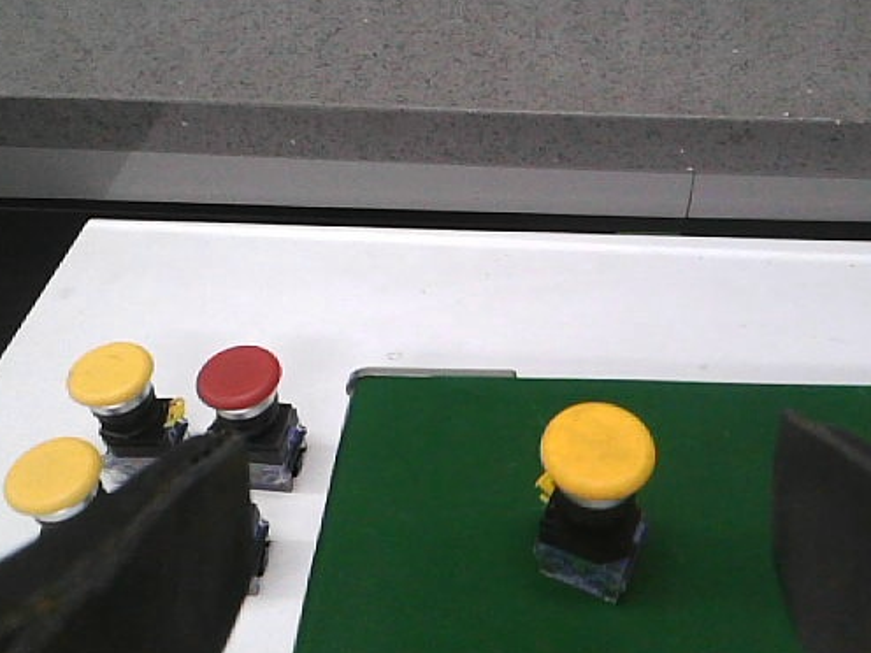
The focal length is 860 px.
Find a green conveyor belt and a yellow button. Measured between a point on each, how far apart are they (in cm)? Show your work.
Green conveyor belt: at (431, 609), depth ≈ 32.4 cm
Yellow button: at (596, 448), depth ≈ 29.8 cm
Difference in the image plane ≈ 8.8 cm
Depth difference = 32.4 - 29.8 = 2.6 cm
Straight-line distance = √(difference in the image plane² + depth difference²) = √(8.8² + 2.6²) = 9.2 cm
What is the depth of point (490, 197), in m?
0.577
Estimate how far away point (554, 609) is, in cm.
32.3
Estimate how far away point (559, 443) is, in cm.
29.9
